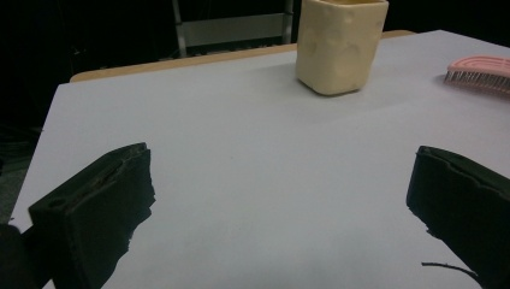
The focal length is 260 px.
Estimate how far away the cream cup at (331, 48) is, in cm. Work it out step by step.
Actual size ≈ 9.7 cm
Endpoints: (297, 48), (375, 48)
Size in pixels = 375 - 297 = 78 px
Distance from the camera = focal length · actual size / size in pixels = 260 · 9.7 / 78 = 32.3 cm
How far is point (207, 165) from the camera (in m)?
0.240
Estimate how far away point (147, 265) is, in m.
0.166
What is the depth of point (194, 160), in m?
0.245
